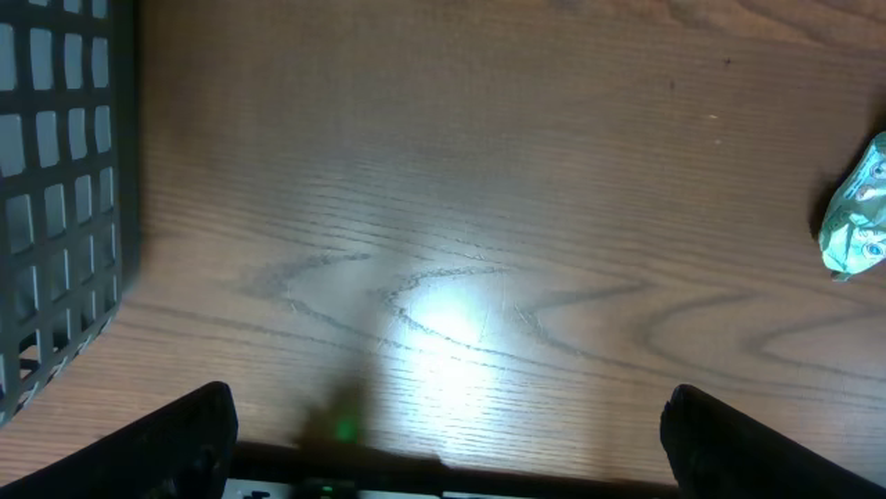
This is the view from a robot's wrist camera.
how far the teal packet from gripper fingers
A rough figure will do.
About 0.34m.

